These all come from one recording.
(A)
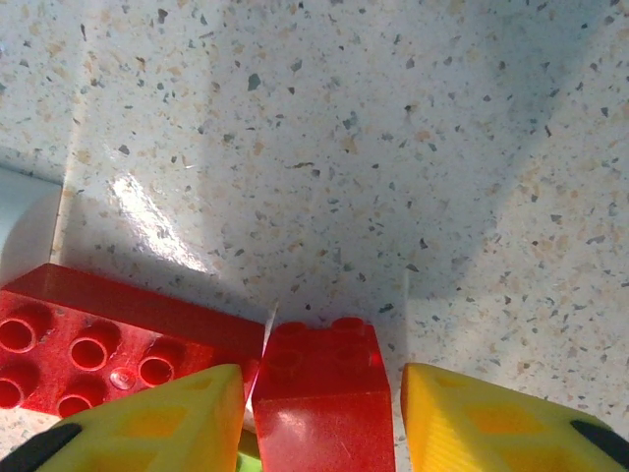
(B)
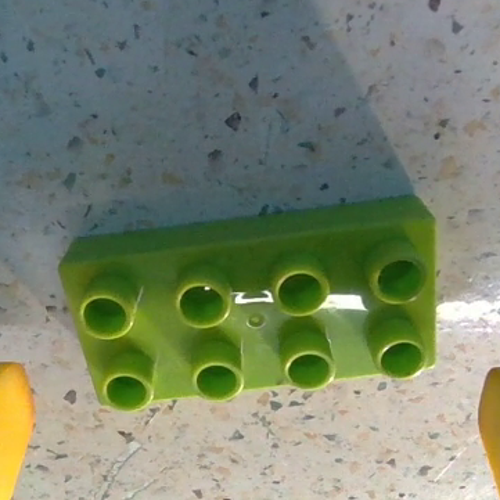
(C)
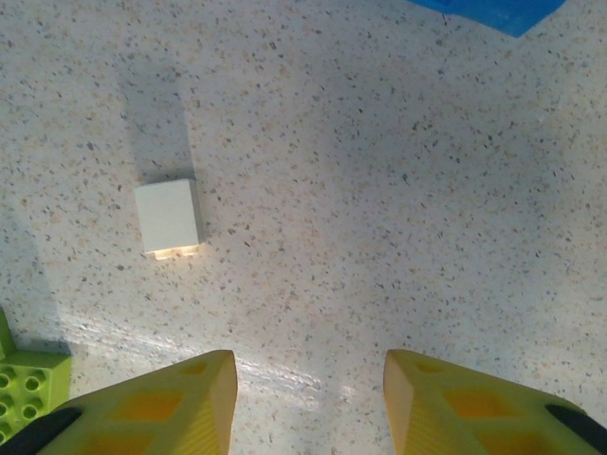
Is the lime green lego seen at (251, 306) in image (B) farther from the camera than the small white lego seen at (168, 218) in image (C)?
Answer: no
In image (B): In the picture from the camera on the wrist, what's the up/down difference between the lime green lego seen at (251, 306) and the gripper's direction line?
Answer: up by 1.4 cm
